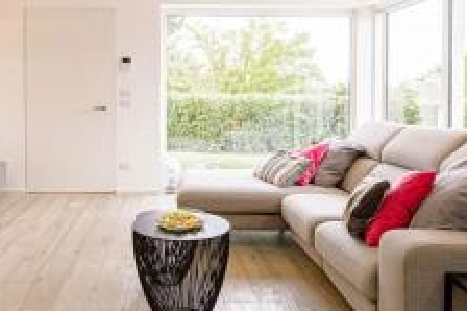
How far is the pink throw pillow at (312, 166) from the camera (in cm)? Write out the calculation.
Edges: (320, 141), (299, 185)
Physical span ≈ 37.3 cm
Span in pixels = √((320 - 299)² + (185 - 141)²) = 49 px
Focal length ≈ 510 px
Distance from the camera = focal length · physical span / span in pixels = 510 · 37.3 / 49 = 388.2 cm
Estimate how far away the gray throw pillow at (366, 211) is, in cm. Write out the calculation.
Edges: (383, 178), (353, 236)
Physical span ≈ 32.1 cm
Span in pixels = √((383 - 353)² + (236 - 178)²) = 65 px
Distance from the camera = focal length · physical span / span in pixels = 510 · 32.1 / 65 = 251.9 cm
